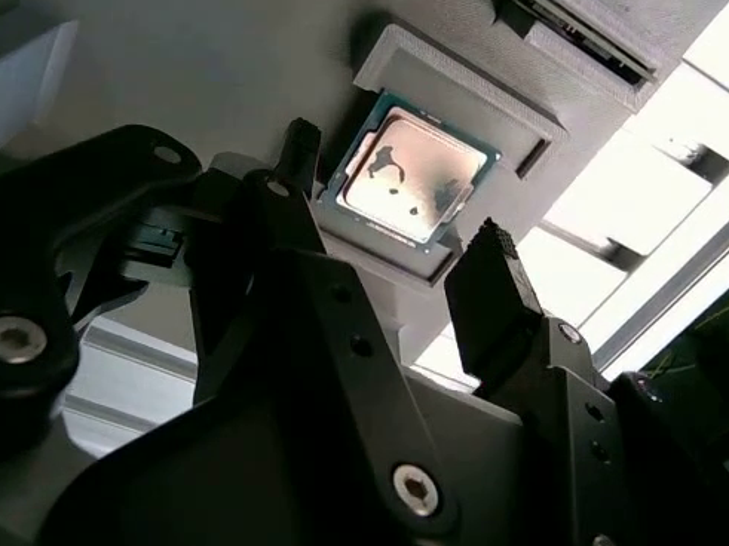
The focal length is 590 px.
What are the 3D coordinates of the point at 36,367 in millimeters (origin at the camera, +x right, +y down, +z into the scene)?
(-34, 10, 61)

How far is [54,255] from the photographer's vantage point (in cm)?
7.5

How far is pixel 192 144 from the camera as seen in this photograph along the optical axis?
6.52 inches

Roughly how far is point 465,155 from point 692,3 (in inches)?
2.73

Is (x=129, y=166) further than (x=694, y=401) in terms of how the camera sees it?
No

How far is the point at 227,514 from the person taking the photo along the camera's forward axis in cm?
6.2

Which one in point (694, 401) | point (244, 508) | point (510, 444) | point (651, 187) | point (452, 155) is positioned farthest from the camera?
point (694, 401)

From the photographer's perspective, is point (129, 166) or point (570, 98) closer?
point (129, 166)

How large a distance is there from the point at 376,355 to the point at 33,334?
4.2 cm

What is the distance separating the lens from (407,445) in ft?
0.226

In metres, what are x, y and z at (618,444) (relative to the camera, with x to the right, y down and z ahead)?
(0.039, 0.026, 0.092)

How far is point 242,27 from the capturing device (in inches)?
5.81

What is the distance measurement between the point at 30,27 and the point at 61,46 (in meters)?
0.011

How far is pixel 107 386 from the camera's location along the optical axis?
0.231 metres

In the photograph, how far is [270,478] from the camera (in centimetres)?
6.8

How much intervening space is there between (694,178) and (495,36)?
0.086 meters

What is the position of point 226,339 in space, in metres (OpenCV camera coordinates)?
(-0.024, 0.011, 0.103)

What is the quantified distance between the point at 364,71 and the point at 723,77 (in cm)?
10.8

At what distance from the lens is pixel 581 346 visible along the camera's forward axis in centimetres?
12.3

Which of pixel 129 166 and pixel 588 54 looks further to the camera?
pixel 588 54

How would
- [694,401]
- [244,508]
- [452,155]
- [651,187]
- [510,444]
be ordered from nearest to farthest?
1. [244,508]
2. [510,444]
3. [452,155]
4. [651,187]
5. [694,401]

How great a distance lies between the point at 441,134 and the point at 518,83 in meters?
0.027

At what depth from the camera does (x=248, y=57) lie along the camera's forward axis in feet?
0.498
